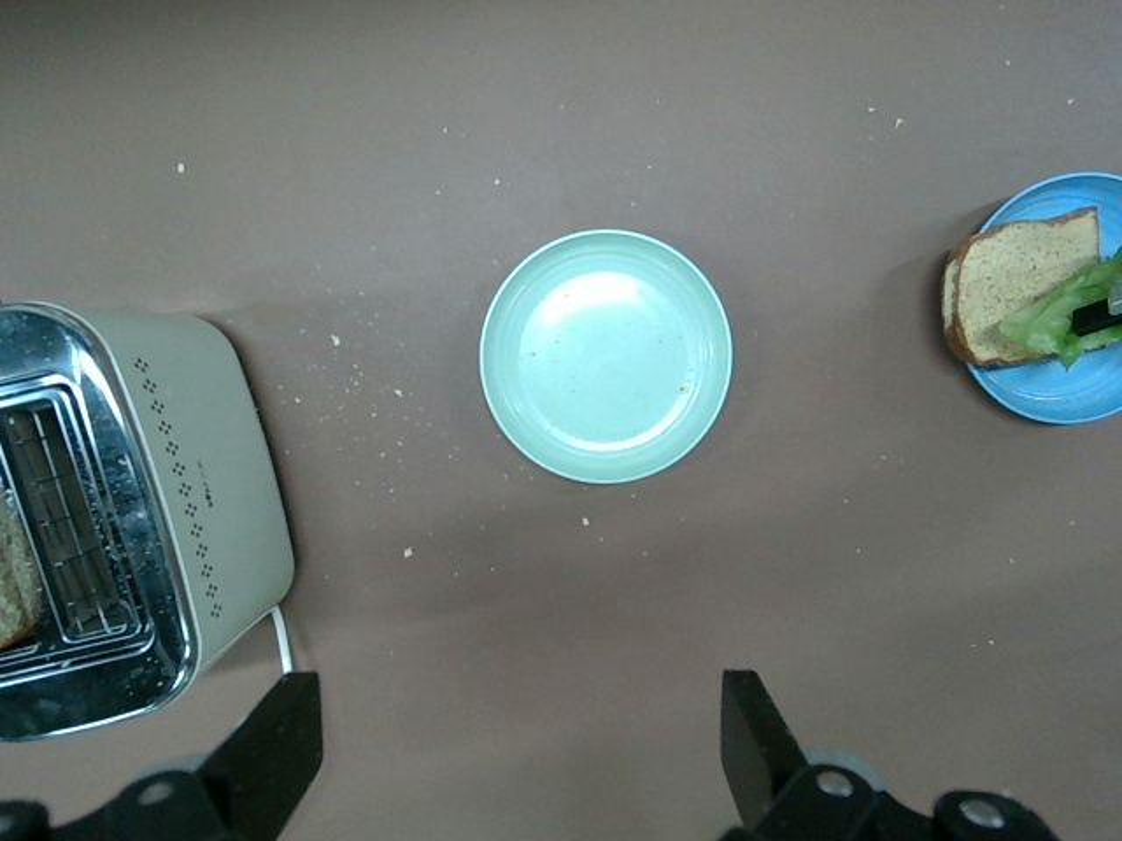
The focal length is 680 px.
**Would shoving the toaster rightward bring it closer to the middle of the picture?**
yes

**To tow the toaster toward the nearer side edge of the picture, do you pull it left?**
yes

